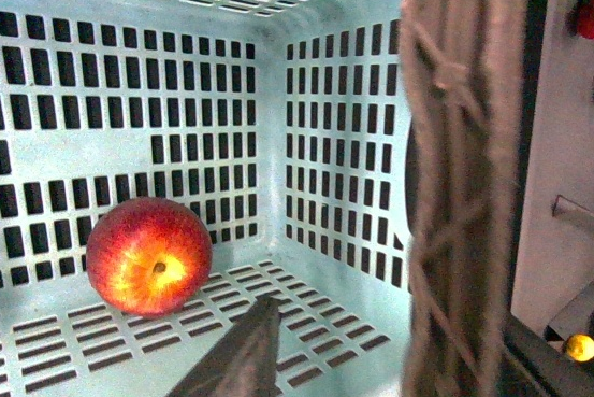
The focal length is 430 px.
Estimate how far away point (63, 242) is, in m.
0.285
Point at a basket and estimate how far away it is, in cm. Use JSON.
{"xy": [227, 84], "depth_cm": 33.9}
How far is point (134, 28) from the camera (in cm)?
28.8
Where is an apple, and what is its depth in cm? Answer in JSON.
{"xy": [148, 253], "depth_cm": 26.9}
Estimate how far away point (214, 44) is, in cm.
32.6
